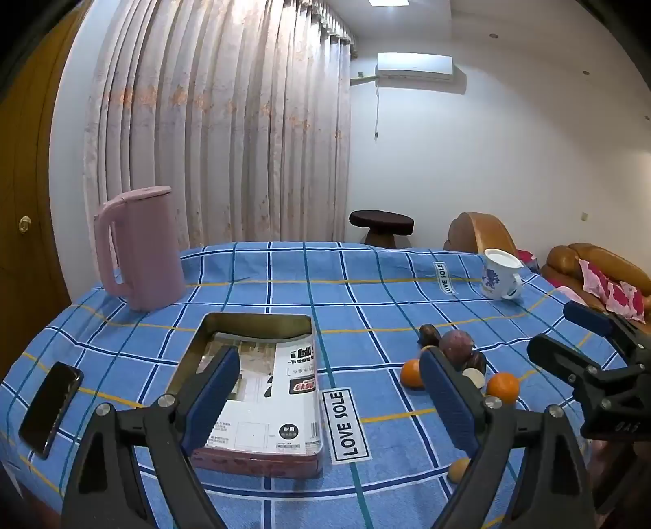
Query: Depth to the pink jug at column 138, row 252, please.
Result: Approx. 33.8 centimetres
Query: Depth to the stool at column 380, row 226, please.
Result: Approx. 216.6 centimetres
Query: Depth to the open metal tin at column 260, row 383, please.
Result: Approx. 26.8 centimetres
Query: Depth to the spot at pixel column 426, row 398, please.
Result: Approx. 25.6 centimetres
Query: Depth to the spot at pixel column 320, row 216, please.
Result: Approx. 229.4 centimetres
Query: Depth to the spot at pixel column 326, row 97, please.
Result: Approx. 183.5 centimetres
